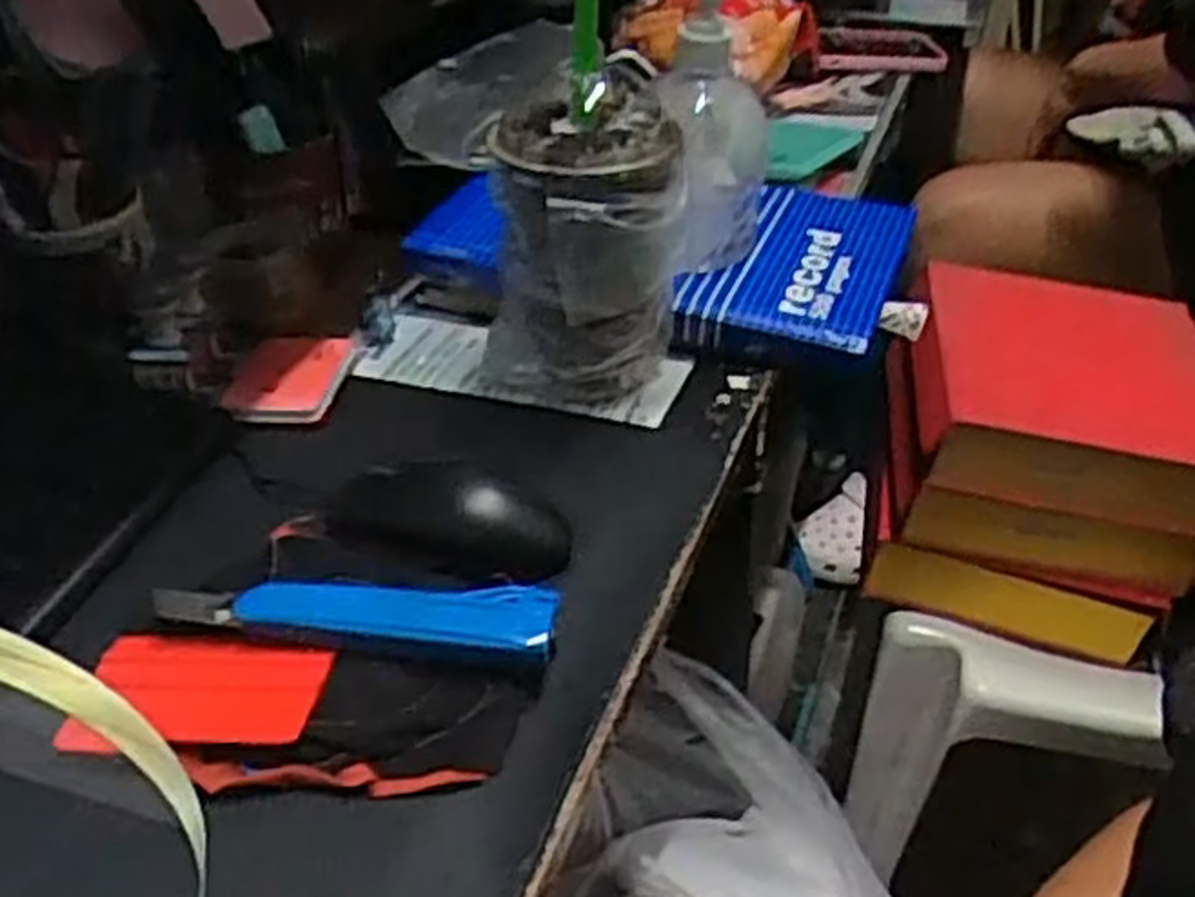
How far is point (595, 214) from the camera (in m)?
0.59
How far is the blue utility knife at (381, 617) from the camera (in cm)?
48.5
